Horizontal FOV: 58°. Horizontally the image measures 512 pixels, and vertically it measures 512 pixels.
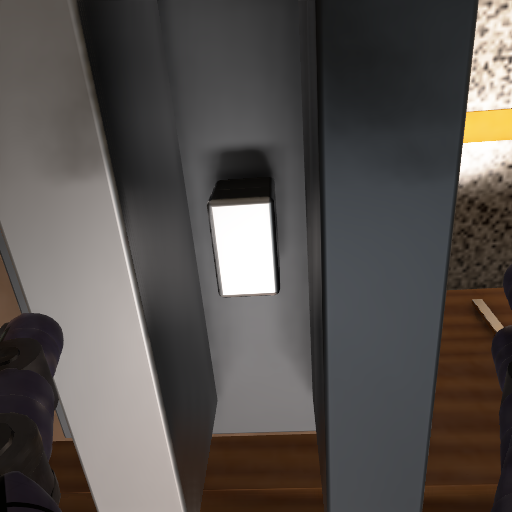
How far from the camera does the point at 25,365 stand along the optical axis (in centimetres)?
7.8

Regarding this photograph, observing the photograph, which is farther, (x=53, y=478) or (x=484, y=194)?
(x=484, y=194)

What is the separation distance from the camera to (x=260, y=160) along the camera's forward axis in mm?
227

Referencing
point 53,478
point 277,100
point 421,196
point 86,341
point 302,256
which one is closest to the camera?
point 53,478

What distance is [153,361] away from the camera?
16.5 centimetres

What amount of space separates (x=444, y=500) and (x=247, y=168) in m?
0.553

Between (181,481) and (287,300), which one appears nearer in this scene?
(181,481)

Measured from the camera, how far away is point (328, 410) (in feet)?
0.558

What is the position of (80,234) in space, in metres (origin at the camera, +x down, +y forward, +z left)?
(-0.007, 0.143, 0.055)

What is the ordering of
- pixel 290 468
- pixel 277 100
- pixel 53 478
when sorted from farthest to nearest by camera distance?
pixel 290 468 > pixel 277 100 > pixel 53 478

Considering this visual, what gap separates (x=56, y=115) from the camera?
128 mm

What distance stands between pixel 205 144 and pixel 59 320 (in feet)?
0.361

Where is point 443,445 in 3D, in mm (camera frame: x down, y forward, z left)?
(256, 623, -254)

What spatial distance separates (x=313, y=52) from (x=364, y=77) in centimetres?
1.8

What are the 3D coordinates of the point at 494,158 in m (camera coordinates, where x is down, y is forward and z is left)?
(-0.228, 1.076, -0.557)

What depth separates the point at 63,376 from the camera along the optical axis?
0.168 meters

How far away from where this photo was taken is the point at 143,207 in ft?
0.531

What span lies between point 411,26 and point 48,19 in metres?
0.092

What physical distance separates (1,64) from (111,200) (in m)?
0.045

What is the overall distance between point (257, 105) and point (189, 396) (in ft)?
0.459

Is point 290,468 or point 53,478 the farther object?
point 290,468

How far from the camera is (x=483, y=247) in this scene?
117.3 centimetres

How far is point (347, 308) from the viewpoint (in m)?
0.151
